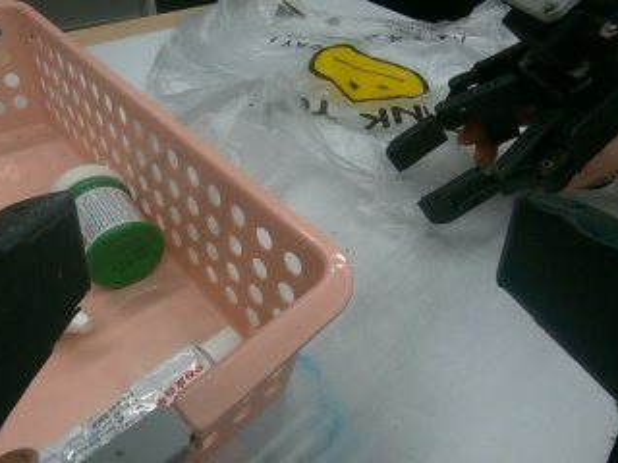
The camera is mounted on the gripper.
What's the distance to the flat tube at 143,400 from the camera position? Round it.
It's 15 cm away.

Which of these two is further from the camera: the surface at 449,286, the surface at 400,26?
the surface at 400,26

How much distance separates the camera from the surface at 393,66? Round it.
The depth is 43 cm.

